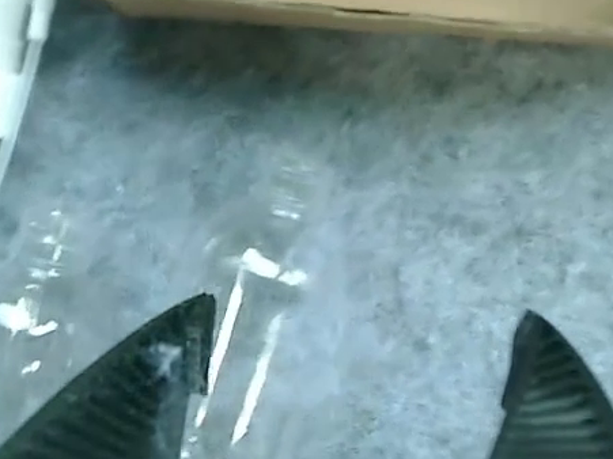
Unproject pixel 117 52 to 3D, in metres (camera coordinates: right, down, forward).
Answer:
(-0.050, -0.047, 0.158)

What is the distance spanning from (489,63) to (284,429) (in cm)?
11.7

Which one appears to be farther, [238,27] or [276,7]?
[238,27]

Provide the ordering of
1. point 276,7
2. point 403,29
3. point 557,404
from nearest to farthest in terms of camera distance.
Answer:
point 557,404 < point 276,7 < point 403,29

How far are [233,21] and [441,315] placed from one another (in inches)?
3.84

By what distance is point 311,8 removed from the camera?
4.65 inches

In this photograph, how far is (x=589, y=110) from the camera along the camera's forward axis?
0.535ft

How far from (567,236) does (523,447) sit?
95 mm

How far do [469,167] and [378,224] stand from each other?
0.093 feet

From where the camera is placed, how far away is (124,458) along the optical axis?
0.09m

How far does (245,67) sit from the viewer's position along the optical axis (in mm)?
159

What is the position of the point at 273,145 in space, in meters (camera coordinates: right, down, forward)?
(-0.009, -0.023, 0.164)

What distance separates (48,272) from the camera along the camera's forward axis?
170mm

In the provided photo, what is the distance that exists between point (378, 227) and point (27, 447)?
0.11 meters

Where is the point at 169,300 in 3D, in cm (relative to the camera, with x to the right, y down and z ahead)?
(-3.9, 2.0, 17.3)

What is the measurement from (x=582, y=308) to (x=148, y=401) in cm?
12.6

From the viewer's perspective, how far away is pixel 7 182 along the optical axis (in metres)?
0.17

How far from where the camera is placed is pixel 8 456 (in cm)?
8.0

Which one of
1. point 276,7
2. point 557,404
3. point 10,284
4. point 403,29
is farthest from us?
point 10,284

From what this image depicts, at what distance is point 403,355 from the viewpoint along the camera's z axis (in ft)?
0.58

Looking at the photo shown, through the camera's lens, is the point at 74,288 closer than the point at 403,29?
No

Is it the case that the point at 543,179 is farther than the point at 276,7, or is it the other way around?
the point at 543,179

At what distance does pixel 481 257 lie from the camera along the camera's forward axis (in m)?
0.17
